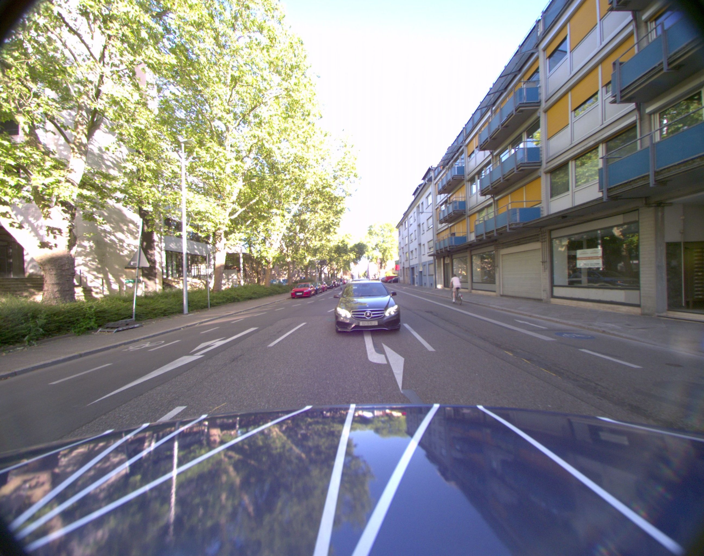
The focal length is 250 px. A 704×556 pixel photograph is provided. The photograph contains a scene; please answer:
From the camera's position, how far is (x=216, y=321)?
1156 cm

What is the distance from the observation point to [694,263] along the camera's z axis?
7021mm

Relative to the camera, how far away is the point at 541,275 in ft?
38.8

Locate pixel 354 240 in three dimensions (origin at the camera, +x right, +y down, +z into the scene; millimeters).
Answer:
(398, -10120, 62593)

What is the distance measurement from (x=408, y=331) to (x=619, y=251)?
1705 cm

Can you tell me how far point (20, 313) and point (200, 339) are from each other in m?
4.33

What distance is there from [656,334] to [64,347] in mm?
15649

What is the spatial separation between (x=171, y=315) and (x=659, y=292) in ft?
59.2

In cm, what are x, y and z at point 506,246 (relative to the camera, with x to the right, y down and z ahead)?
(901, -201, 1453)

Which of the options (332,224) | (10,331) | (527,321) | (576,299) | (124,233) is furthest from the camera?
(332,224)

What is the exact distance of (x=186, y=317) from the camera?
39.7ft

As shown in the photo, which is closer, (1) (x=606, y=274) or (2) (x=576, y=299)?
(2) (x=576, y=299)

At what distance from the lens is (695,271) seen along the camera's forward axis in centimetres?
701

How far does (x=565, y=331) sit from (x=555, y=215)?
20.6 feet

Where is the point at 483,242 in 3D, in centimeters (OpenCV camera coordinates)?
(833, -244, 1586)

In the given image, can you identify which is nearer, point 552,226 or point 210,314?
point 552,226

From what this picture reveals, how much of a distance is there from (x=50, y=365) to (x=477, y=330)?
36.1ft

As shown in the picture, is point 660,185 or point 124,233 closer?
point 660,185

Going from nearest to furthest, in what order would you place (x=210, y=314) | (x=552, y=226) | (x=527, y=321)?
(x=527, y=321)
(x=552, y=226)
(x=210, y=314)

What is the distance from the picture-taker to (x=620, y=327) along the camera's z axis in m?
6.97

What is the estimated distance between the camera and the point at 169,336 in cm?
869

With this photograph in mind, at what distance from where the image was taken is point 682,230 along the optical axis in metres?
7.10

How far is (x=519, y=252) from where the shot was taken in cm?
1343
